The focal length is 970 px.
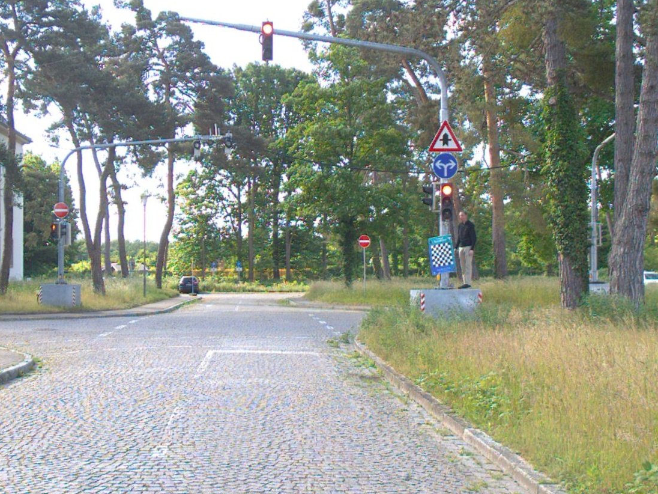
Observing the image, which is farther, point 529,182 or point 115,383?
point 529,182

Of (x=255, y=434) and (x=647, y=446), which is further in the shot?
(x=255, y=434)

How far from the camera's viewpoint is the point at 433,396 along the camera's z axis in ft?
41.1

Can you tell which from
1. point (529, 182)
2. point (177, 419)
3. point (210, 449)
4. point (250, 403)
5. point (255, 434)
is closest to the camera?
point (210, 449)

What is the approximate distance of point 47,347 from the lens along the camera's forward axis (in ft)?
73.7

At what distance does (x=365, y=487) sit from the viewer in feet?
23.9

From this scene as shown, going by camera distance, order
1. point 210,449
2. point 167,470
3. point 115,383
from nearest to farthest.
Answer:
point 167,470, point 210,449, point 115,383

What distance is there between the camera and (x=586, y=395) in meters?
8.19

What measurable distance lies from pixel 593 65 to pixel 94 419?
20.6 metres

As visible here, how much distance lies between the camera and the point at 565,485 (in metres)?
7.25

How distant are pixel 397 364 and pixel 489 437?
6733mm

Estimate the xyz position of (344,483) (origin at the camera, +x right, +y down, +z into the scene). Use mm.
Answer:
(118, 1721, 7399)

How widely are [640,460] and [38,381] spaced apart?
35.1 ft

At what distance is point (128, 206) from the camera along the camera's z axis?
198 feet

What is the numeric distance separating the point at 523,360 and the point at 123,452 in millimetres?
4691

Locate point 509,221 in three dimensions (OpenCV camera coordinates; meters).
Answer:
(7.98, -1.06, 43.59)

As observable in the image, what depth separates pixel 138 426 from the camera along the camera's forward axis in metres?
9.61

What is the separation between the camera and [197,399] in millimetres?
11792

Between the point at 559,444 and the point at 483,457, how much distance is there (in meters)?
1.00

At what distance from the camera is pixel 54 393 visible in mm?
12886

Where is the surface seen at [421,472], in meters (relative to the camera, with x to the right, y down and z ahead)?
(0.75, 1.75, 7.92)

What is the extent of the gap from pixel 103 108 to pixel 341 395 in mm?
32528

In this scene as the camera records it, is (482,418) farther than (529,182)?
No
